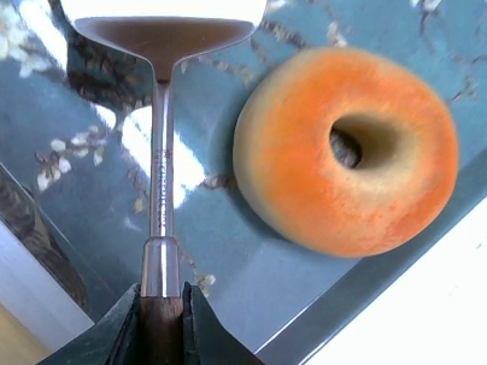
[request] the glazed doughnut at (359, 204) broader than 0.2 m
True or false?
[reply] false
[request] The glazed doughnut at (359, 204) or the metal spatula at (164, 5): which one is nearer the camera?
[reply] the metal spatula
